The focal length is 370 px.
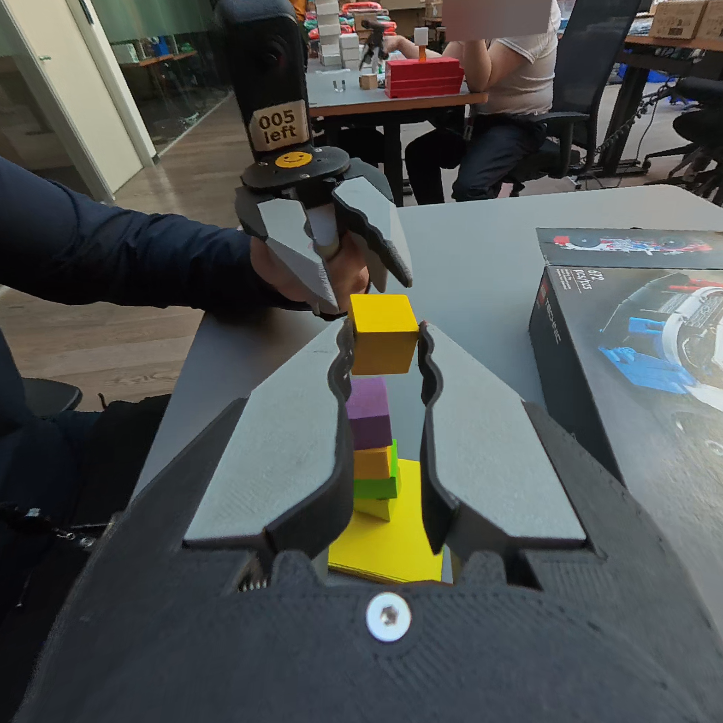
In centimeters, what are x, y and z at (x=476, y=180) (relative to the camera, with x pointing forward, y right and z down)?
(152.9, 48.9, -76.3)

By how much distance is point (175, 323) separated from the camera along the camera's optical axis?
69.89 inches

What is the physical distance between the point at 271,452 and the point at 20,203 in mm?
435

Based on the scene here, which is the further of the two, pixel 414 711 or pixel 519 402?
pixel 519 402

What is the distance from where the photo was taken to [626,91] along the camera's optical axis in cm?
238.1

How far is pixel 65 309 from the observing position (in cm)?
196.6

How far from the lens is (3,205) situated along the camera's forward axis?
353mm

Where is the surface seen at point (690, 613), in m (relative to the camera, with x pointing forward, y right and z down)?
(0.051, 0.048, 0.037)

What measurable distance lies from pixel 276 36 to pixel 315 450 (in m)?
0.241

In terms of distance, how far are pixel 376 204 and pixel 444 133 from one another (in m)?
1.818

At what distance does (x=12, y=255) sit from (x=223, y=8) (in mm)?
316

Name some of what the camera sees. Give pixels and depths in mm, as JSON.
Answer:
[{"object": "table", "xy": [471, 245], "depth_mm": 511}, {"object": "flat square sheet", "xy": [389, 551], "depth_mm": 221}, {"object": "cube", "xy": [382, 333], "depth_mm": 142}, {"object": "large printed box", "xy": [691, 378], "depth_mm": 218}]

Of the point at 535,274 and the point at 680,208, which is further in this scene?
the point at 680,208

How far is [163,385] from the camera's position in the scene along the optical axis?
4.843ft

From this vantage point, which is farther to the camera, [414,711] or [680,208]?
[680,208]

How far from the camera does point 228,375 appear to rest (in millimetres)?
361

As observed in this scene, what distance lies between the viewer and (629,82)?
2.336 m

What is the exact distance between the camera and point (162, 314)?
1.843 metres
